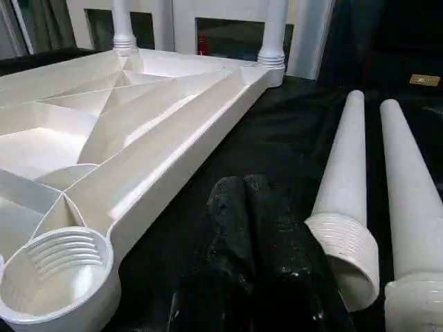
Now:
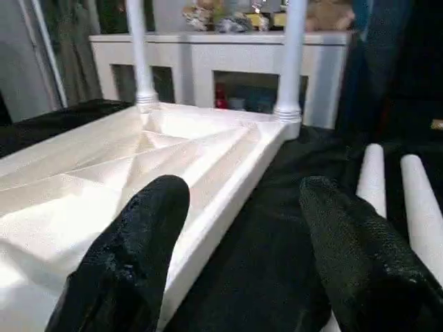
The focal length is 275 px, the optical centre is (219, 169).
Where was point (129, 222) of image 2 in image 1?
on the gripper
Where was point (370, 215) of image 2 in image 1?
on the gripper
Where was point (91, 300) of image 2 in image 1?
on the gripper
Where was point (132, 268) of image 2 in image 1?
on the gripper
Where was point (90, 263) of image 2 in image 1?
on the gripper
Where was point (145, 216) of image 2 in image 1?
on the gripper
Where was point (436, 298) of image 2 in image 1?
on the gripper
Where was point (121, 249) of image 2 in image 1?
on the gripper
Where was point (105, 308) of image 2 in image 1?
on the gripper
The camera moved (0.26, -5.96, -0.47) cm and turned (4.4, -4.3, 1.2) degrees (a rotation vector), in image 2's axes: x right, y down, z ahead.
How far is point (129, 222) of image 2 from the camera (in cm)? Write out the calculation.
Same point in image 1: it moves with the camera, so can't triangulate
Depth by eye ≈ 7.5 cm
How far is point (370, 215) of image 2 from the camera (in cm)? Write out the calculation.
Same point in image 1: it moves with the camera, so can't triangulate
Depth by eye ≈ 7.7 cm
